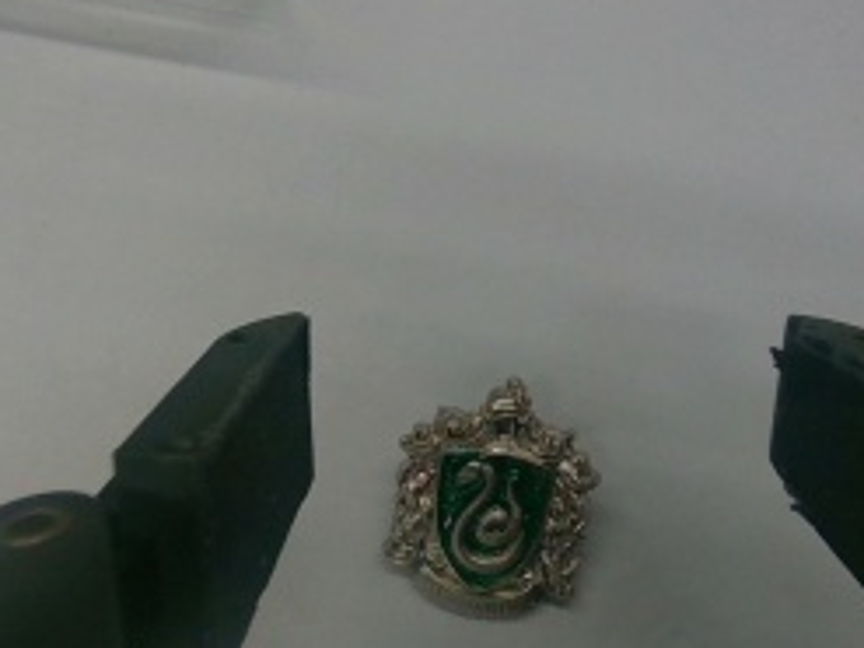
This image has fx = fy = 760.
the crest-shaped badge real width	3.0 centimetres
